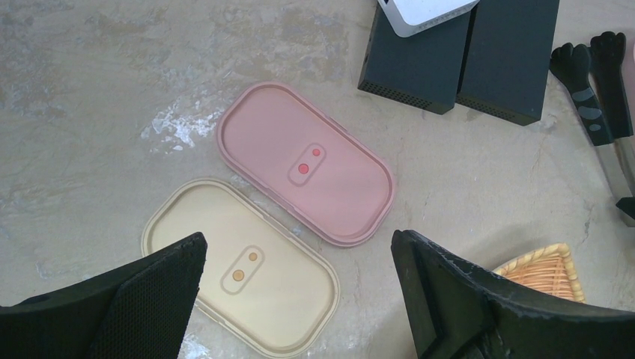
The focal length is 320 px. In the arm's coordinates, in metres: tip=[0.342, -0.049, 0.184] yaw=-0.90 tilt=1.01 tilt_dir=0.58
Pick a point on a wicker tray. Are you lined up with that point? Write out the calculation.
Wicker tray: pixel (541, 269)
Spot straight below the gripper: (287, 235)
Gap right in the picture ≈ 0.258 m
Gap up in the picture ≈ -0.034 m
Picture right, in the arm's axes = (cos(yaw), sin(yaw)) = (cos(-0.90), sin(-0.90)) = (0.622, -0.783)
Picture up, in the arm's axes = (-sin(yaw), cos(yaw)) = (0.783, 0.622)
Move = gap right * picture right + gap up * picture up = 0.258 * (0.622, -0.783) + (-0.034) * (0.783, 0.622) = (0.134, -0.223) m
New position = tip + move = (0.342, -0.049) + (0.134, -0.223) = (0.476, -0.272) m
Length of the move = sqrt(0.134^2 + (-0.223)^2) = 0.260 m
Lined up (within 0.02 m)? 0.260 >= 0.02, so no
